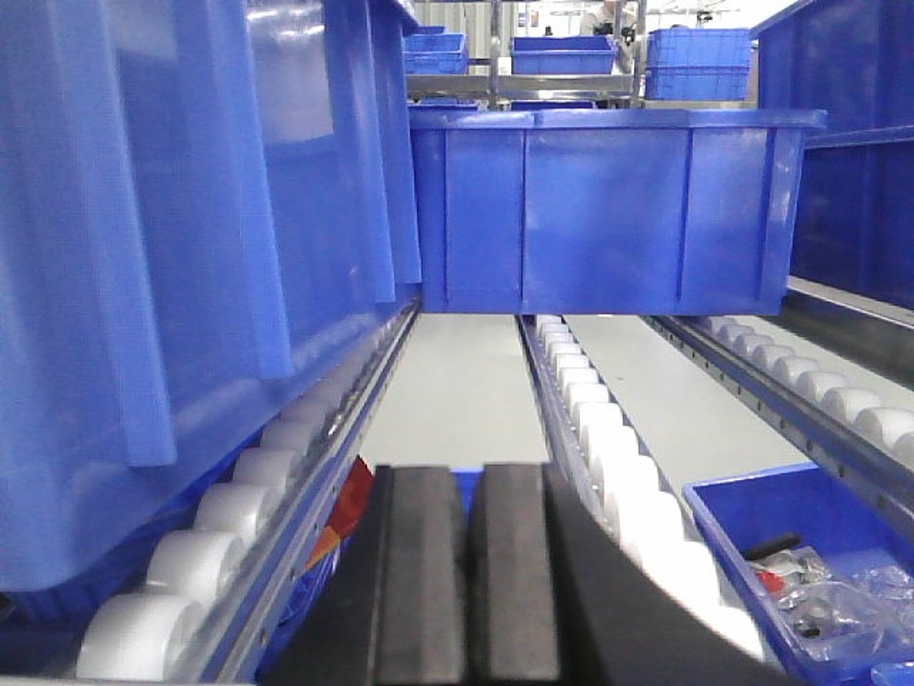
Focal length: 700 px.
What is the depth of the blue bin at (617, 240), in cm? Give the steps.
True size: about 17.2 cm
Opposite edges: (617, 110), (617, 312)
Apparent size = 312 - 110 = 202 px
Distance = focal length * true size / apparent size = 700 * 17.2 / 202 = 59.6 cm
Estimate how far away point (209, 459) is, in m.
0.231
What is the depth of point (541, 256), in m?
0.619
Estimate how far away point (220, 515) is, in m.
0.277
